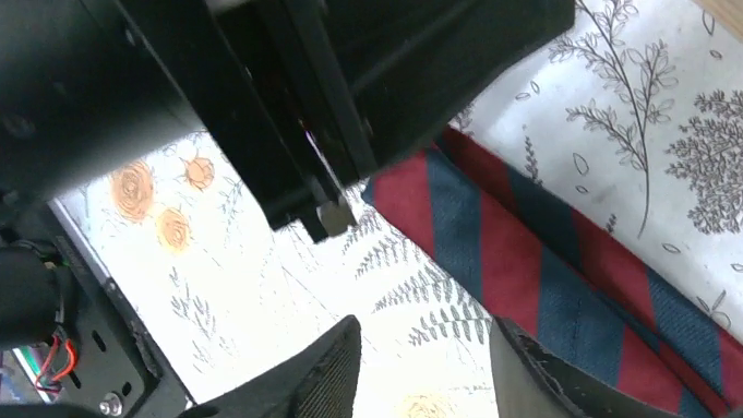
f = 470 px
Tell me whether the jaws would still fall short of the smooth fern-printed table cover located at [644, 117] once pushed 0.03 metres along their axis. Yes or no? yes
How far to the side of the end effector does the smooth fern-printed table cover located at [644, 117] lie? right by 3 inches
